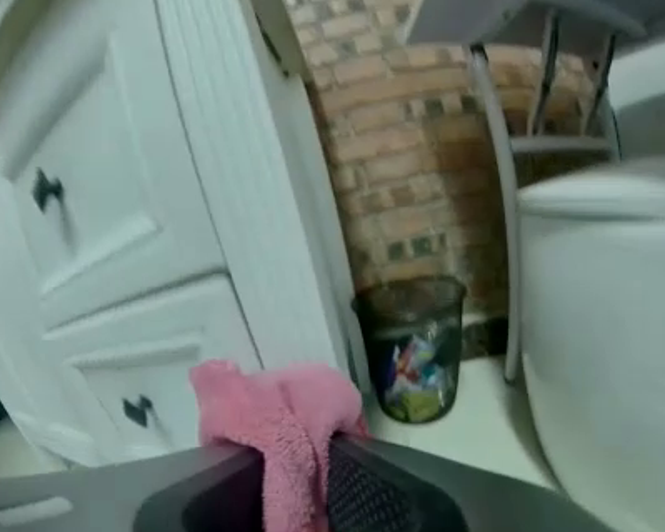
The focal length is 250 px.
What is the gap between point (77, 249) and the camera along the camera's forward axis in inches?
6.20

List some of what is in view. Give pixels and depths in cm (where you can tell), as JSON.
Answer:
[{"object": "dark mesh waste bin", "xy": [415, 346]}, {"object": "cloth", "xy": [277, 427], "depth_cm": 8.0}]

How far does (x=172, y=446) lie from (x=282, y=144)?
30.8cm

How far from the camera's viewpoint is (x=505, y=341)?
609 mm

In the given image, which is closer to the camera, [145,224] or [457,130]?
[145,224]

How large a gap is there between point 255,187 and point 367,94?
1.764ft

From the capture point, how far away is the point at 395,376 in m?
0.558

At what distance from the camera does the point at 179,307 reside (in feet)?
0.502

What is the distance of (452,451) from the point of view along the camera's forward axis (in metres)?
0.438

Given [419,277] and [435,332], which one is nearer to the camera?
[435,332]

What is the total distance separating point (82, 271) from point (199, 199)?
0.456 ft

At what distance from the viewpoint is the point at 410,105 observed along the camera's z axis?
52.7cm

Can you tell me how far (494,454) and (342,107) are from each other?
0.813 metres

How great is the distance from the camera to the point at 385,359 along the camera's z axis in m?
0.570

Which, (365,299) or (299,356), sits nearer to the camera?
(299,356)

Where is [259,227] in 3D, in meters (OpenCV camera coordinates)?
(-0.041, -0.022, 0.139)

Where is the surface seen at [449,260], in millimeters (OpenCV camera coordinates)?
(283, -17, 597)

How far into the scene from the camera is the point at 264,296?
0.147 m
